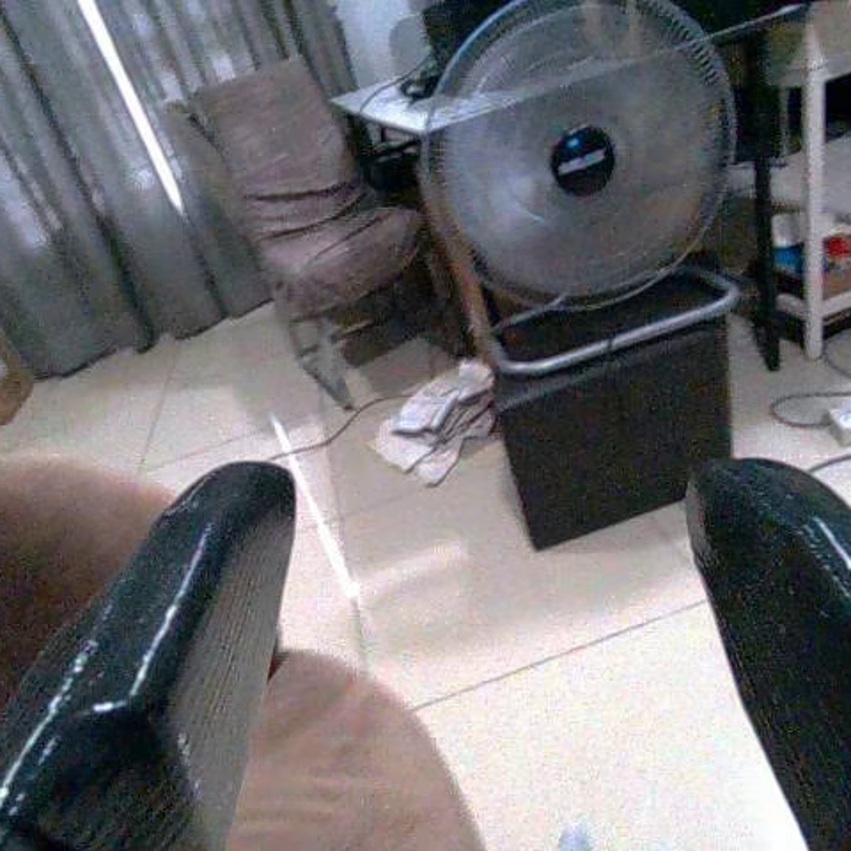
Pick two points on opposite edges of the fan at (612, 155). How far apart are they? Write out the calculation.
Actual size ~ 43.7 cm
Edges: (422, 155), (733, 155)
Apparent size = 733 - 422 = 311 px
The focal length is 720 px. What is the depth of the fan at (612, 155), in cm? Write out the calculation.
Depth = focal length * actual size / apparent size = 720 * 43.7 / 311 = 101.2 cm
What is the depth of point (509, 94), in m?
0.992
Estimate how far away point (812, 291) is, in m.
1.355
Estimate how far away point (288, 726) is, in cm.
63.4
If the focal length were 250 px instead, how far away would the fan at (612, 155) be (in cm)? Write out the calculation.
Depth = focal length * actual size / apparent size = 250 * 43.7 / 311 = 35.1 cm
